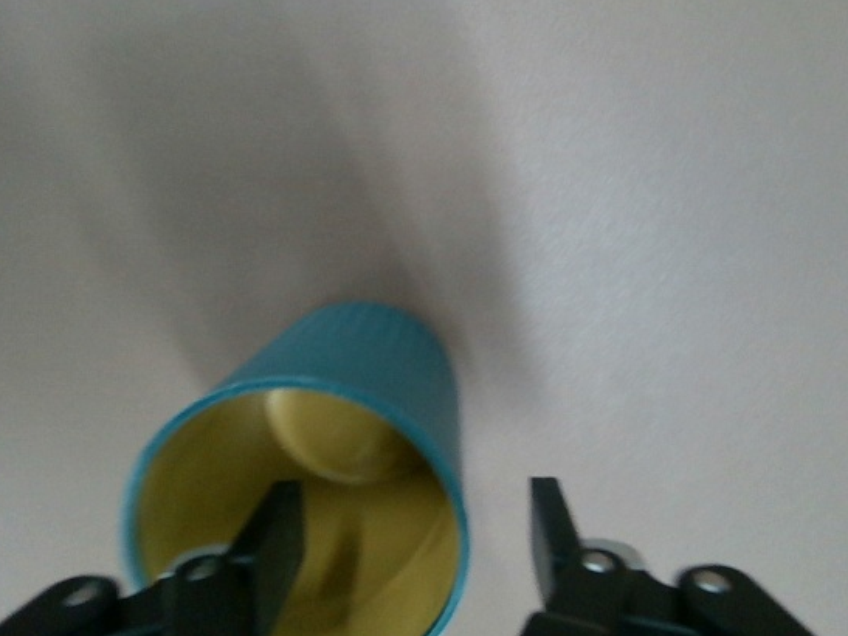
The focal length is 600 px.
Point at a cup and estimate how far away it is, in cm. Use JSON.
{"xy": [380, 566], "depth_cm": 17.1}
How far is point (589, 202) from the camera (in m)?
0.217
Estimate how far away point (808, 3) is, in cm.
20.3
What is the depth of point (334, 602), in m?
0.159
